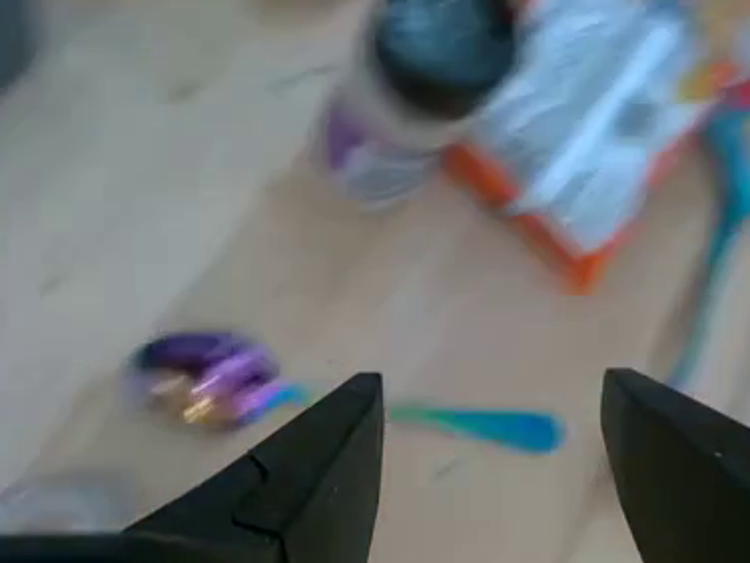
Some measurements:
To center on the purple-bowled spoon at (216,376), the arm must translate left.
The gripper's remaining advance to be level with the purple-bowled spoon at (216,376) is 3.9 inches.
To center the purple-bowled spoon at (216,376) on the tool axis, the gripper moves 3.2 inches left and 2.0 inches down.
